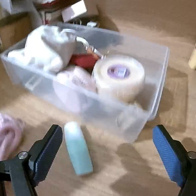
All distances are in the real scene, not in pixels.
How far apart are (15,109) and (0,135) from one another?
71mm

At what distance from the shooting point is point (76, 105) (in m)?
0.174

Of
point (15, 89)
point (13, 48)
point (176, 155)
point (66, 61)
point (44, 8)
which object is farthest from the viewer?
point (44, 8)

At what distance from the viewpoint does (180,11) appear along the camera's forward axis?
242mm

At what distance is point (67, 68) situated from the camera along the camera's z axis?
18.1 centimetres

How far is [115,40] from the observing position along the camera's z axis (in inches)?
9.87

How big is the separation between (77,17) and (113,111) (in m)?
0.277

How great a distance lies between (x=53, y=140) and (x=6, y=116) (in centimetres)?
14.5

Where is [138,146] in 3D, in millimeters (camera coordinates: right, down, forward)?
(52, 65, 171)

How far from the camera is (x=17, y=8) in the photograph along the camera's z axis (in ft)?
0.914

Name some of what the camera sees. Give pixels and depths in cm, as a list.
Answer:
- small bottle (78, 149): 15.7 cm
- tape roll (120, 77): 16.4 cm

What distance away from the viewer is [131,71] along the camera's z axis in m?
0.169

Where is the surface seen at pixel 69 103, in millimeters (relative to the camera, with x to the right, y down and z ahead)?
(-38, 8, 181)

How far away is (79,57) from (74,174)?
174mm

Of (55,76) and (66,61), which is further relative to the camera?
(66,61)

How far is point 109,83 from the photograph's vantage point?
157 mm

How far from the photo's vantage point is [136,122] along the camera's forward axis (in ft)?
0.443

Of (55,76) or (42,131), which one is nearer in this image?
(55,76)
